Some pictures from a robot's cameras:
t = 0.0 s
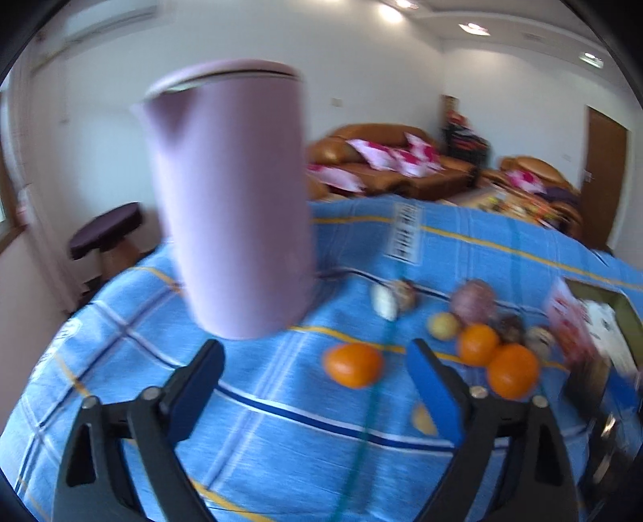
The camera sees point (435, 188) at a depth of 2.044 m.
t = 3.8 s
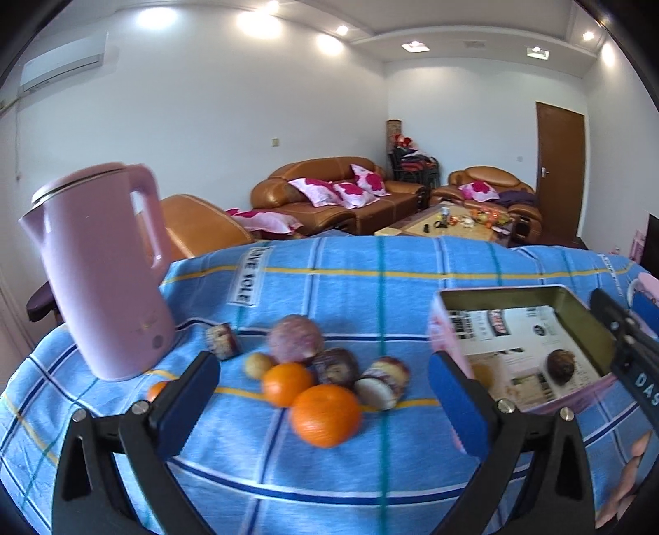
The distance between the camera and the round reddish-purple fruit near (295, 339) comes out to 0.199 m.
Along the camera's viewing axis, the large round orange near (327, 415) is 0.140 m out.
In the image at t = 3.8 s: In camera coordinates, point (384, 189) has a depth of 2.832 m.
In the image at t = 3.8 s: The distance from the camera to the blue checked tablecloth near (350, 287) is 0.279 m.
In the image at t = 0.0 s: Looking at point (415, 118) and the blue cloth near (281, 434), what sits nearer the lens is the blue cloth near (281, 434).
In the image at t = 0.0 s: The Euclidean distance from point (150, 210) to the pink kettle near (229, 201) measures 1.907 m.
